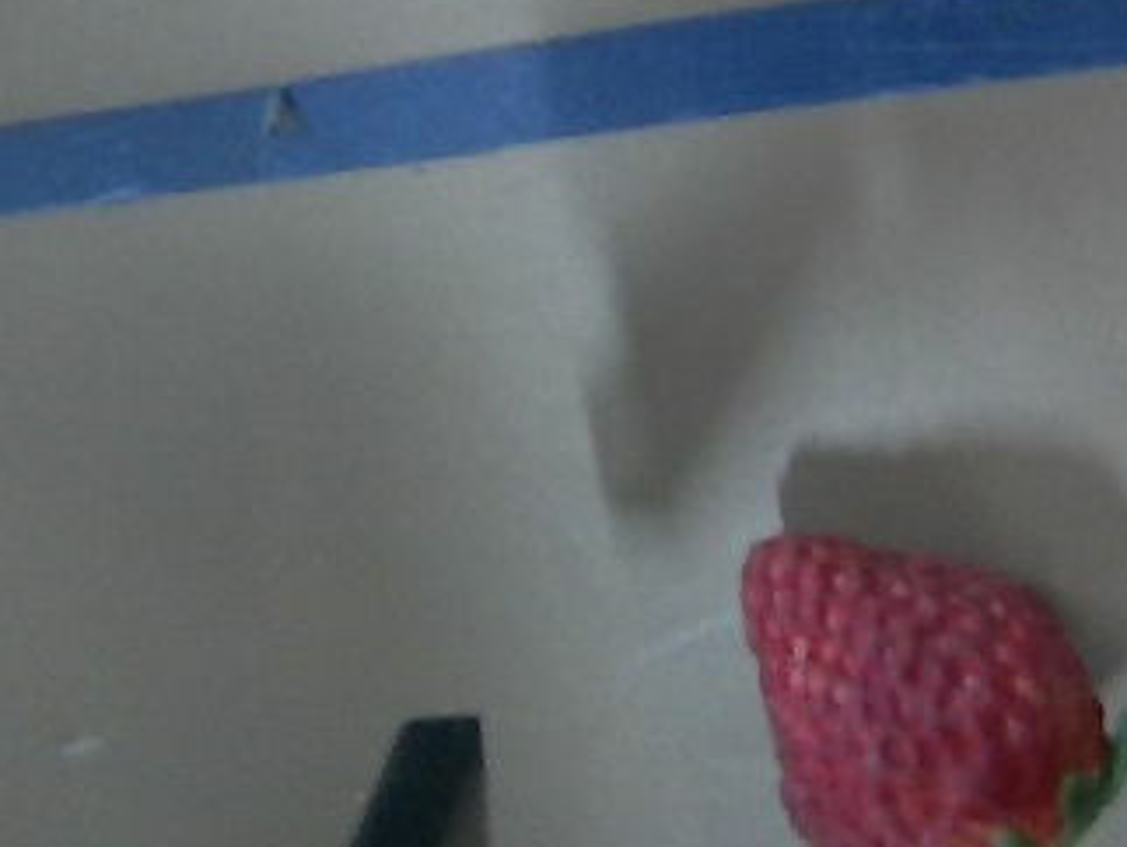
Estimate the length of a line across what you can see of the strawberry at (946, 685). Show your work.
Actual size: about 3.0 cm
Edge pixels: (781, 784), (1058, 620)
Size in the image = sqrt((1058 - 781)^2 + (784 - 620)^2) = 322 px
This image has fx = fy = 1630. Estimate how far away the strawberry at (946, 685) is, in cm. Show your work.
Distance = focal length * actual size / size in the image = 1630 * 3.0 / 322 = 15.2 cm
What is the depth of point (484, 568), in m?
0.176
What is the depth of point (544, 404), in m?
0.167
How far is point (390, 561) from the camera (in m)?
0.179
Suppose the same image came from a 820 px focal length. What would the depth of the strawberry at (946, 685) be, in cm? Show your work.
Distance = focal length * actual size / size in the image = 820 * 3.0 / 322 = 7.6 cm
